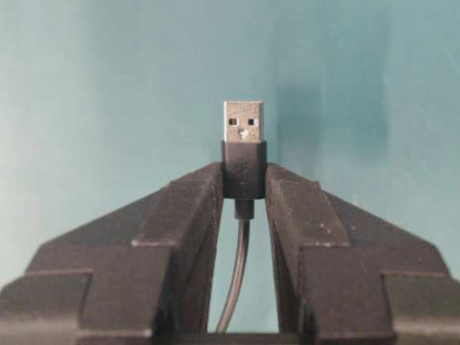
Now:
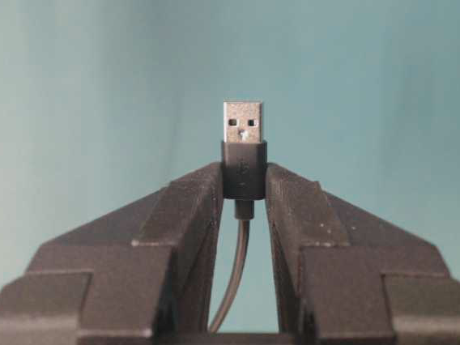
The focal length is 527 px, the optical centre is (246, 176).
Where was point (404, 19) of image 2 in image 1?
out of view
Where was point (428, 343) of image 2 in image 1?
on the gripper
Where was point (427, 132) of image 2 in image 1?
out of view
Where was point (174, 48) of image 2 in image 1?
[213, 45]
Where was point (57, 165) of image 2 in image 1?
[55, 211]
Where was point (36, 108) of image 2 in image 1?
[21, 134]
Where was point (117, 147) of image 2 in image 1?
[135, 187]
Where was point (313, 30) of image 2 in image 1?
[430, 9]
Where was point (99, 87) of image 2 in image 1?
[105, 103]
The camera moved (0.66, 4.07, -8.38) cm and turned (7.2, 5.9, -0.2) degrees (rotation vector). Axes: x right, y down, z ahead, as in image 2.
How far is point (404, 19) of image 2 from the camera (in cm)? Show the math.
In image 1: out of view, so can't triangulate
Estimated depth ≈ 25.4 cm
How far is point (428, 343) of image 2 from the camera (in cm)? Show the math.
In image 1: it moves with the camera, so can't triangulate
Estimated depth ≈ 6.3 cm
